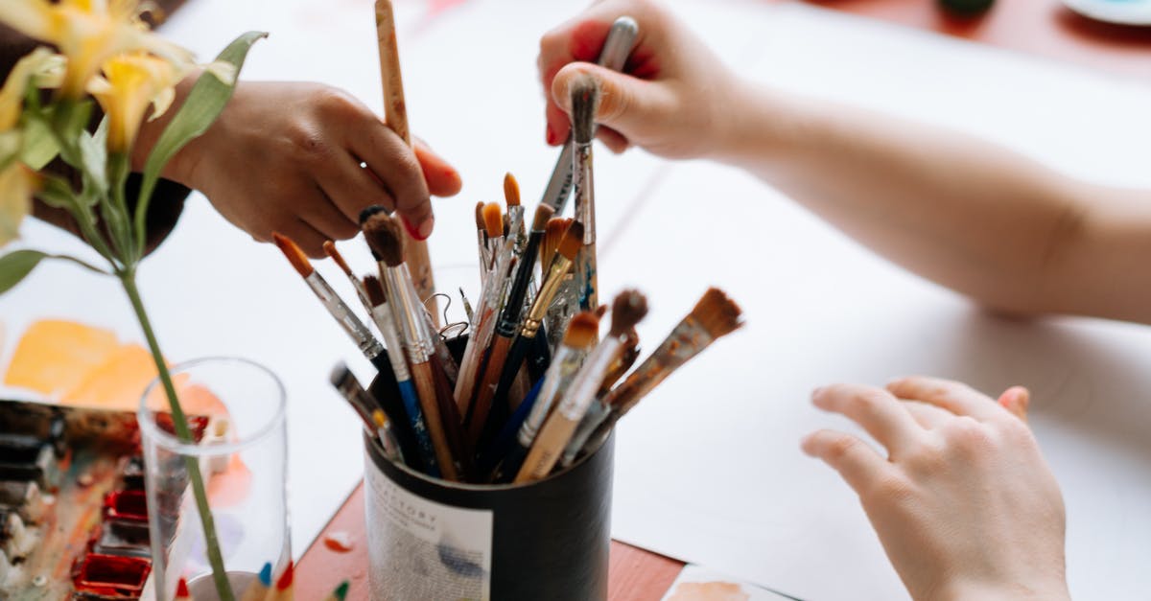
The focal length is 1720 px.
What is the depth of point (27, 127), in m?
0.517
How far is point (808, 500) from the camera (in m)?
0.780
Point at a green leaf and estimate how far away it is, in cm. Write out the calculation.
Pixel: (190, 124)
Opposite edges: (137, 250), (249, 32)
Apparent size = sqrt((249 - 137)^2 + (250 - 32)^2) = 245 px
True size: about 8.0 cm
Depth = focal length * true size / apparent size = 1720 * 8.0 / 245 = 56.2 cm
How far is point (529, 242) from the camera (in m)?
0.618
